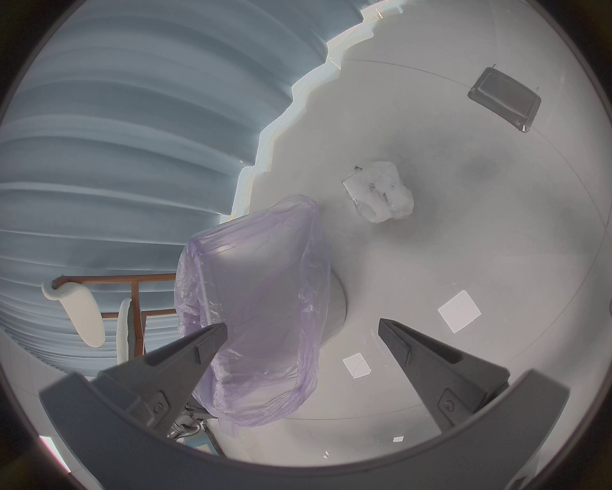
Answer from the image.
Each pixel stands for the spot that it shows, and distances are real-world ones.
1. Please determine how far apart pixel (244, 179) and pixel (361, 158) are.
Just about 18.9 inches.
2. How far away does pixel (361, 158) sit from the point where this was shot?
The depth is 11.3 inches.
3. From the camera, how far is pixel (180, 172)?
Its depth is about 17.5 inches.
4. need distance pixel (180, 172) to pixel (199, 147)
About 5.0 inches.
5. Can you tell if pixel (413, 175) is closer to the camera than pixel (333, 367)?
yes
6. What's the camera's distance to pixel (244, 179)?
Depth: 23.8 inches.
